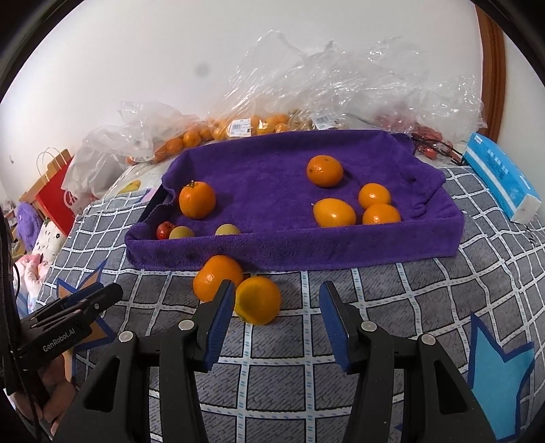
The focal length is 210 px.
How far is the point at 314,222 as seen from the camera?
0.653 feet

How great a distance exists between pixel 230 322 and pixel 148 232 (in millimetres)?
127

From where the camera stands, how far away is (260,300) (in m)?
0.13

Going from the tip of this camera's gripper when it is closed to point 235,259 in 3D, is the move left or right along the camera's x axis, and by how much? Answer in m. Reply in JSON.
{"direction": "left", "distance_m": 0.033}

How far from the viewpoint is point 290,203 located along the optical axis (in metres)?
0.22

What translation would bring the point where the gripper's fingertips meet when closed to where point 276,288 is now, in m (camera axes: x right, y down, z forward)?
(-0.001, 0.002, 0.012)

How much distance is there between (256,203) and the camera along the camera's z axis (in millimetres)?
231

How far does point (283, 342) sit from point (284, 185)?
0.582ft

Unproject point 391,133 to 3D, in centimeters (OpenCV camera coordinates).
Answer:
(19.3, -16.6, 28.7)

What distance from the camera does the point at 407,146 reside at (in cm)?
27.5

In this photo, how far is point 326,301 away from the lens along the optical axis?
10.2 centimetres

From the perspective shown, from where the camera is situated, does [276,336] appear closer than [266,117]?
Yes

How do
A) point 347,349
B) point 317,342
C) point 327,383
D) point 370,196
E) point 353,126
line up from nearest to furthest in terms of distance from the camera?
point 347,349
point 327,383
point 317,342
point 370,196
point 353,126

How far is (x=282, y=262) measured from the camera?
16.3cm

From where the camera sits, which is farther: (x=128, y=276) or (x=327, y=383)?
(x=128, y=276)

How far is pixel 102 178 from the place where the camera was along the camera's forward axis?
16.73 inches

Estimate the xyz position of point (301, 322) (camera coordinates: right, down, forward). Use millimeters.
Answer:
(18, 64, 139)

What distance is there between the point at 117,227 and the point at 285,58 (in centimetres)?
41.1

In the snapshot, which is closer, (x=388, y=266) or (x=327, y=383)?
(x=327, y=383)

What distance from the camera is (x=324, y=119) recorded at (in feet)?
1.05

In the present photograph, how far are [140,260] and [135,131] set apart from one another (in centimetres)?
25.7

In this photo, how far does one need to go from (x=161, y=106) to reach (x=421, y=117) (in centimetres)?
52.3

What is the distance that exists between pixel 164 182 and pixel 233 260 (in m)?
0.17

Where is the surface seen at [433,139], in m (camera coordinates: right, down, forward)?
(0.286, -0.169, 0.275)

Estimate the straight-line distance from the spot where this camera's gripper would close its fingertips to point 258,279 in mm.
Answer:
18

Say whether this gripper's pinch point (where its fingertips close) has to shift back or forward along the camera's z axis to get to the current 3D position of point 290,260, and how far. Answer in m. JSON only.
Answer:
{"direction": "forward", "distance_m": 0.032}

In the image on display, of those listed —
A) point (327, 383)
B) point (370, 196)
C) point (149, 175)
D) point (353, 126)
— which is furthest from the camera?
point (149, 175)
